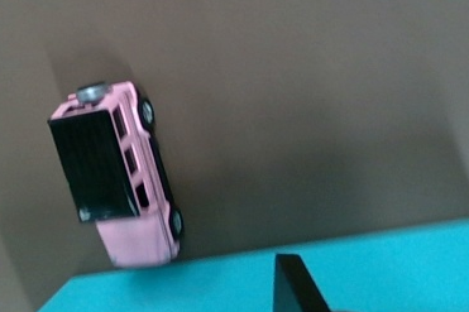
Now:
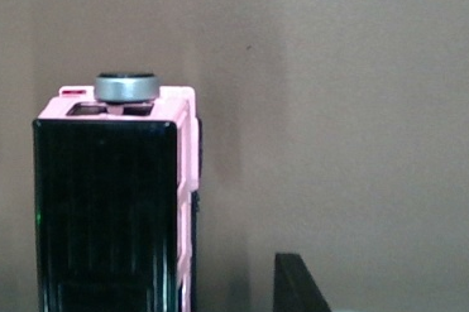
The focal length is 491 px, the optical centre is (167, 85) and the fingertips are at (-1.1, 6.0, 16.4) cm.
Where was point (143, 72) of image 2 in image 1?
[99, 81]
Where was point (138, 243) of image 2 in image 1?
[106, 168]
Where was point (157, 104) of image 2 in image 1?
[105, 98]
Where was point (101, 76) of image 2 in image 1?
[78, 89]
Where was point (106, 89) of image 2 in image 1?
[81, 96]
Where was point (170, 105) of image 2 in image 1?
[111, 97]
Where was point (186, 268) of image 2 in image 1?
[144, 175]
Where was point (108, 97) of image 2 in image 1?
[83, 100]
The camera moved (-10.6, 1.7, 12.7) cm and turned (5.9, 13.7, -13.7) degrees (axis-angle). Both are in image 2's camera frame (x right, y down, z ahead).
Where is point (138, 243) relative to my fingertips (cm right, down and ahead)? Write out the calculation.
Match in image 1: (106, 168)
Lens distortion: small
With the camera's turn undone = (106, 168) rotated by (-5.9, -13.7, 13.7) degrees = (-48, 195)
Disparity in x = -48 - 138 = -186 px
Pixels from centre = -48 - 167 = -215 px
Depth = (focal length * move right - pixels from centre * move ahead) / disparity = (491 * (-10.6) - (-215) * 12.7) / (-186) = (-5204.6 - (-2730.5)) / (-186) = -2474.1 / (-186) = 13.3 cm
Right of the camera = (x - centre x) * depth / focal length = (138 - 167) * 13.3 / 491 = -0.8 cm
Down from the camera = (y - centre y) * depth / focal length = (243 - 85) * 13.3 / 491 = 4.3 cm
Offset = (right, down, depth) - fingertips = (-0.8, 4.3, 13.3) - (-1.1, 6.0, 16.4) = (0.3, -1.7, -3.1) cm
Between the fingers? no
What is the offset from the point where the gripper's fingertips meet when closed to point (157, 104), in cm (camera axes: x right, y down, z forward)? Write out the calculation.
Match in image 1: (105, 98)
Lens distortion: small
With the camera's turn undone = (105, 98) rotated by (-5.9, -13.7, 13.7) degrees = (-28, 120)
Disparity in x = -28 - 157 = -185 px
Pixels from centre = -28 - 167 = -195 px
Depth = (focal length * move right - pixels from centre * move ahead) / disparity = (491 * (-10.6) - (-195) * 12.7) / (-185) = (-5204.6 - (-2476.5)) / (-185) = -2728.1 / (-185) = 14.7 cm
Right of the camera = (x - centre x) * depth / focal length = (157 - 167) * 14.7 / 491 = -0.3 cm
Down from the camera = (y - centre y) * depth / focal length = (104 - 85) * 14.7 / 491 = 0.6 cm
Offset = (right, down, depth) - fingertips = (-0.3, 0.6, 14.7) - (-1.1, 6.0, 16.4) = (0.8, -5.4, -1.7) cm
Between the fingers? no
